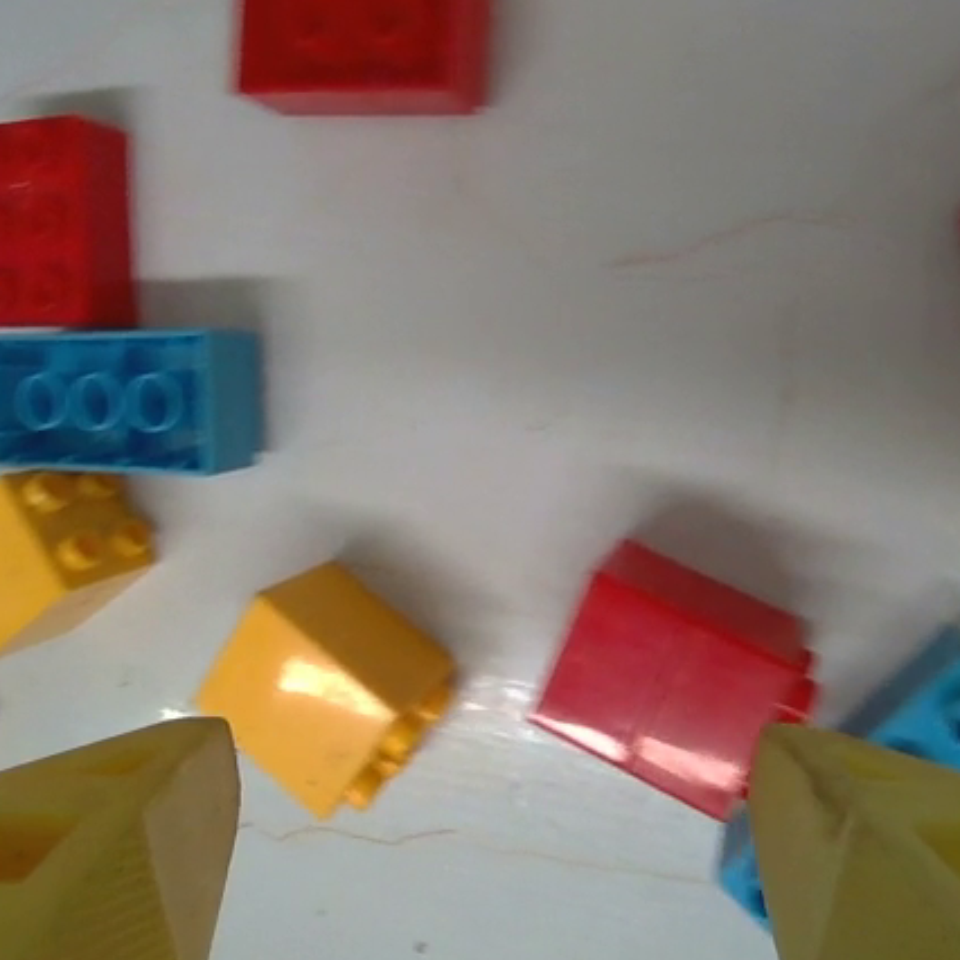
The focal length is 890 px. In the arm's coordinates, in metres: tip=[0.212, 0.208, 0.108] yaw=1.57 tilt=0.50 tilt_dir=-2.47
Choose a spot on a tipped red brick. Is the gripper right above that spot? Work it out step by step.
Tipped red brick: pixel (674, 674)
Where the gripper would land: (614, 613)
Error right in the image ≈ 0.011 m
Error up in the image ≈ -0.009 m
Image right, in the arm's axes = (cos(yaw), sin(yaw)) = (cos(1.57), sin(1.57)) = (0.001, 1.000)
Image up, in the arm's axes = (-sin(yaw), cos(yaw)) = (-1.000, 0.001)
Move = error right · image right + error up · image up = 0.011 · (0.001, 1.000) + (-0.009) · (-1.000, 0.001) = (0.009, 0.011) m
New position = tip + move = (0.212, 0.208) + (0.009, 0.011) = (0.221, 0.219) m
Distance to move = √(0.009² + 0.011²) = 0.014 m
Lined up (within 0.02 m)? 0.014 < 0.02, so yes
